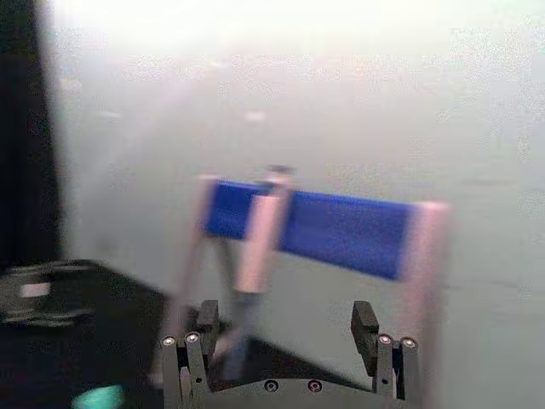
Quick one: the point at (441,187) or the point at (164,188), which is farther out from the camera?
point at (164,188)
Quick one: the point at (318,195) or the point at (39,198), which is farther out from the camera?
point at (39,198)
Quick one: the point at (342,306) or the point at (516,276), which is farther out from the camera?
point at (342,306)
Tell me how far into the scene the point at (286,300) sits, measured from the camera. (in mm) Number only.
523
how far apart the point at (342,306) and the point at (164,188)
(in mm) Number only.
418
